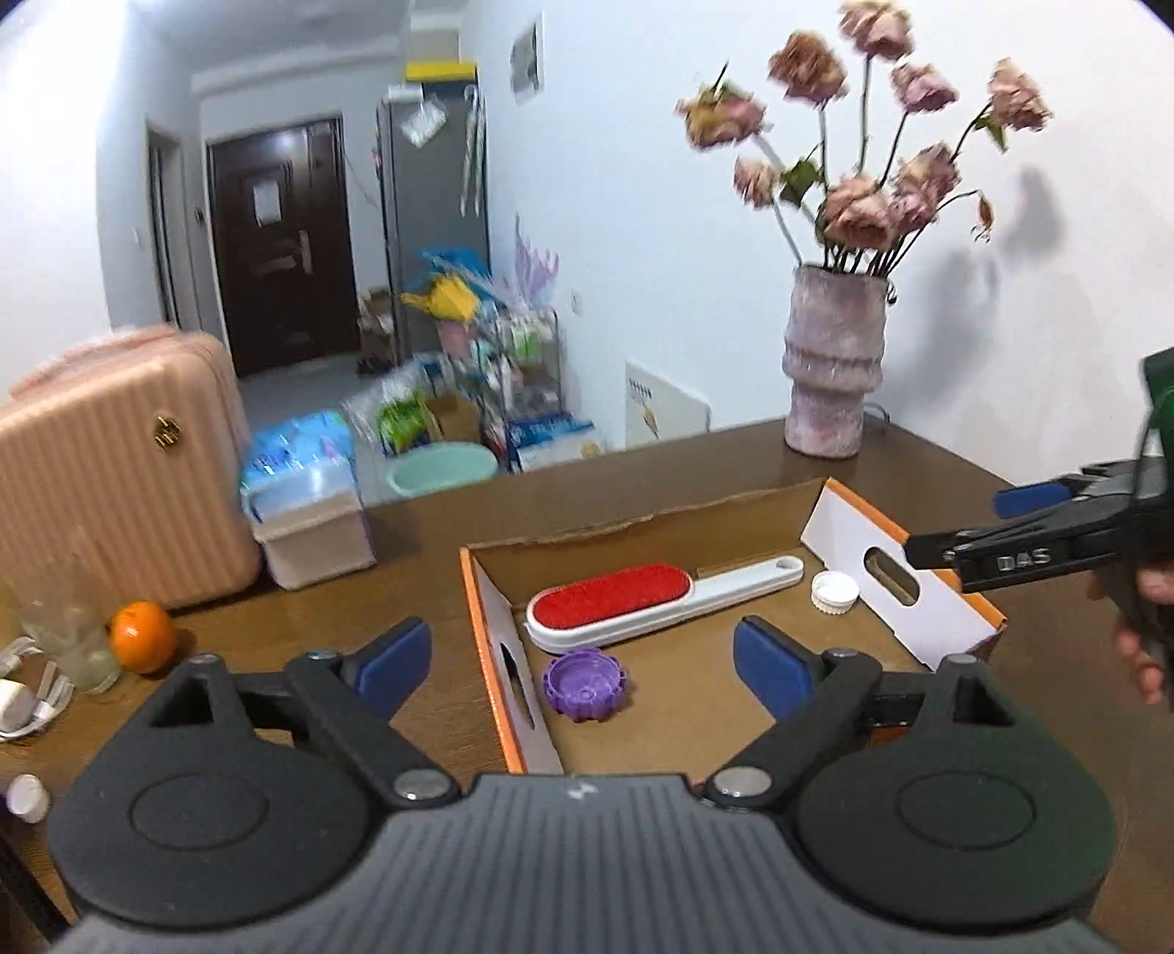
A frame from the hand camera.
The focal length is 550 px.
How far does the camera sit from the white cap located at (833, 591)?
=> 41.6 cm
Measure the width of the purple ridged lid located at (585, 684) from the image.
=> 5.3 cm
Between the purple ridged lid located at (585, 684) and the white cap located at (833, 591), what's the distance?
=> 22.2 cm
